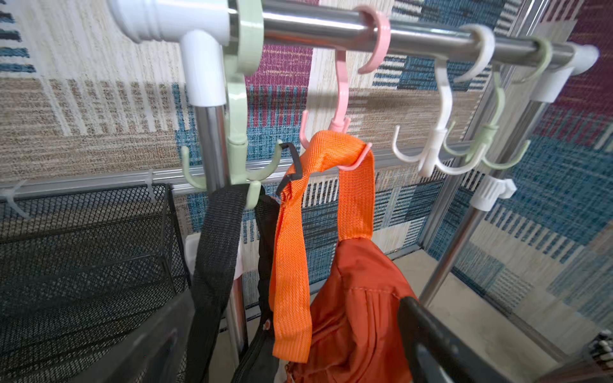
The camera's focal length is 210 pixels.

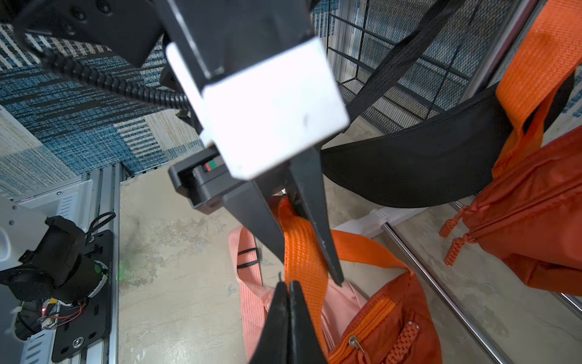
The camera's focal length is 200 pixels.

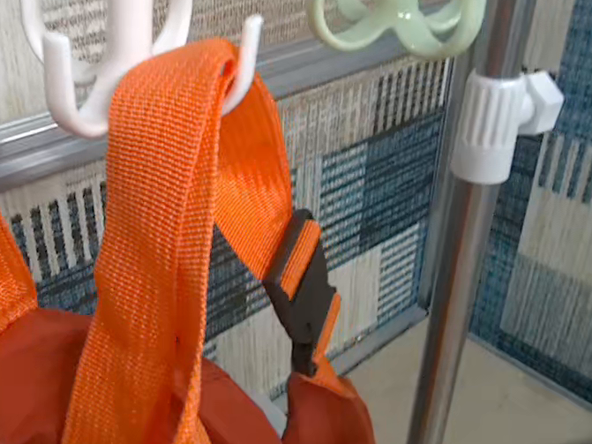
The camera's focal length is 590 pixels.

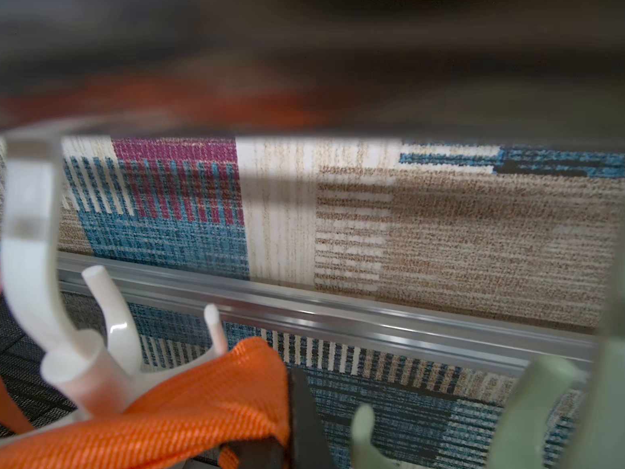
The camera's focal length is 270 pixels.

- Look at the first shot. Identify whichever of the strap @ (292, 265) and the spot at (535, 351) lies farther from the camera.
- The spot at (535, 351)
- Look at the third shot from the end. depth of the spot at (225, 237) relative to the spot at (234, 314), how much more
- 8.8 centimetres
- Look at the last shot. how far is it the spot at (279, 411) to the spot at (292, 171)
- 20.1 centimetres
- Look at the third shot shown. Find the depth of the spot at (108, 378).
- 17.9 centimetres
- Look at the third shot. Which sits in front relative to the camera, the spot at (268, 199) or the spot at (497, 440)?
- The spot at (268, 199)
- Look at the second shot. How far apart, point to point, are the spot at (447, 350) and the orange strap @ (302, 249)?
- 34.5 centimetres
